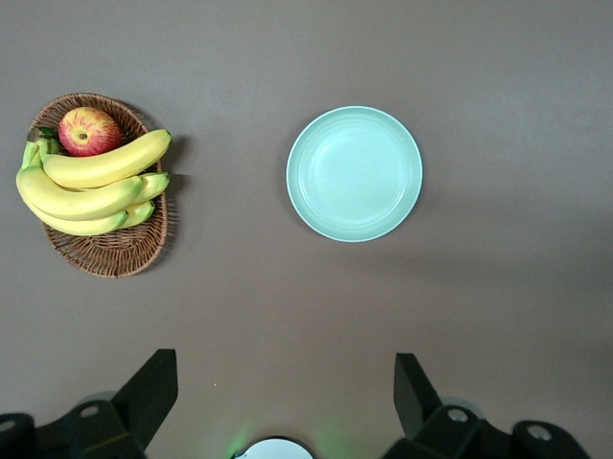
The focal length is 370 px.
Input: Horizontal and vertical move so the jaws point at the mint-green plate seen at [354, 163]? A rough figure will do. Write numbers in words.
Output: eight centimetres right, thirteen centimetres up
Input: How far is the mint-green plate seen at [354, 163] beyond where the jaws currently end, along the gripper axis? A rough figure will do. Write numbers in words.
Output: forty-one centimetres
